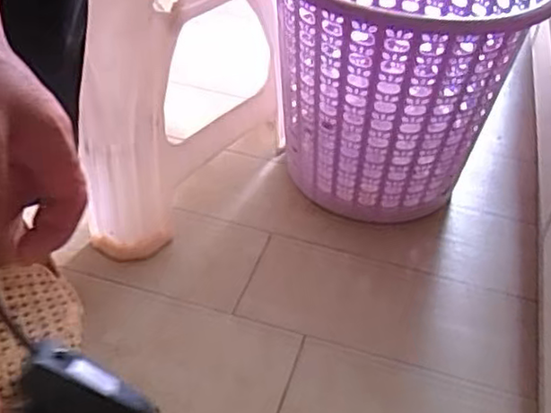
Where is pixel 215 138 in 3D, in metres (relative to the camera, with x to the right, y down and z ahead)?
(-0.061, -0.070, 0.679)

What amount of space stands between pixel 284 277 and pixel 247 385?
12.7 centimetres

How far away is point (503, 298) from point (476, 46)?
251mm

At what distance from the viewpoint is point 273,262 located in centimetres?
65.6

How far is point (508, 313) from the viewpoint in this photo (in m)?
0.63

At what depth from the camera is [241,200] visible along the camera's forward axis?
72.5 cm

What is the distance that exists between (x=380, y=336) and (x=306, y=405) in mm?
99

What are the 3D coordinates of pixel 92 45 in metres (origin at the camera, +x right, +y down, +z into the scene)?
(-0.149, -0.132, 0.543)

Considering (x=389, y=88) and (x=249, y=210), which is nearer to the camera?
(x=389, y=88)

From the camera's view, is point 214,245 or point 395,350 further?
point 214,245

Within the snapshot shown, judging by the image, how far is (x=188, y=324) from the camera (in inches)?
23.39

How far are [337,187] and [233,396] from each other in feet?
0.79

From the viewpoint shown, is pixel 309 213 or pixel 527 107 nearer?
pixel 309 213

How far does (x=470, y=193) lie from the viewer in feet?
2.45

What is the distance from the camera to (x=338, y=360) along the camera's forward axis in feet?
1.88

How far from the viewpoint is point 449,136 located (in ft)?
2.02

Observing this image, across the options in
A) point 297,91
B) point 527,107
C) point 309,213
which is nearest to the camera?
point 297,91

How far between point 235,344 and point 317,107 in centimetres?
23.1

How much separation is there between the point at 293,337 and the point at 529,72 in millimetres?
508

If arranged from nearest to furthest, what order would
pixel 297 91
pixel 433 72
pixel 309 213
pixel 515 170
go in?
pixel 433 72
pixel 297 91
pixel 309 213
pixel 515 170

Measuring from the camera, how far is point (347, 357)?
0.58 m

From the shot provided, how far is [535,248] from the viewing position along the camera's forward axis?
0.69 m

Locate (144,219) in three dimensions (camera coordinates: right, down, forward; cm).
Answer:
(-12.4, 1.2, 63.5)
